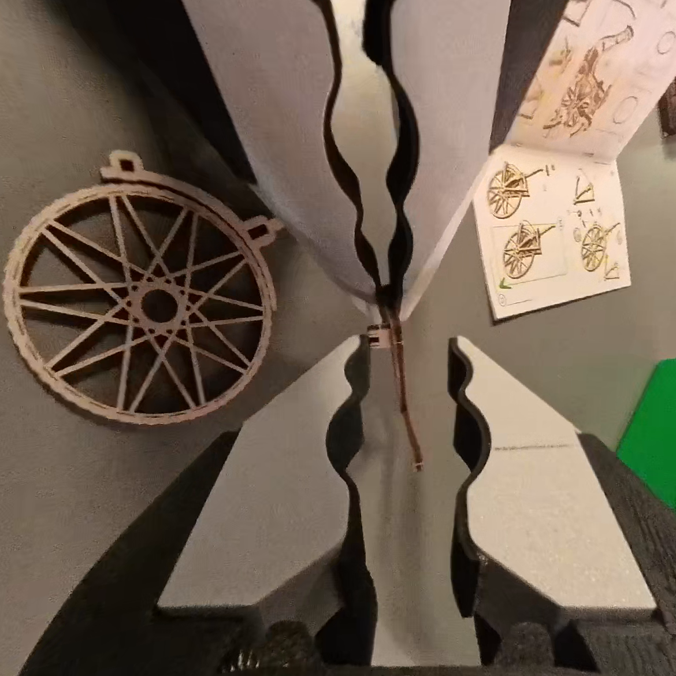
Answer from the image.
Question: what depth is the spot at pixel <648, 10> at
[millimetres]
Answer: Roughly 227 mm.

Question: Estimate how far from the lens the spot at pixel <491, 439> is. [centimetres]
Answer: The spot at pixel <491, 439> sits about 8.7 cm away.

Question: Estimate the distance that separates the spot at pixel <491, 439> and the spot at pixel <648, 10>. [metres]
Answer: I'd say 0.262 m.

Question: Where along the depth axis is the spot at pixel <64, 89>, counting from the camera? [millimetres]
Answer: It's about 142 mm away.

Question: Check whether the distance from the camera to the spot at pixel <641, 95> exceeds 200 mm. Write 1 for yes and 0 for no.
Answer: 1

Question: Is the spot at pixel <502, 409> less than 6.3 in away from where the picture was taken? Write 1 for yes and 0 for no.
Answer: 1

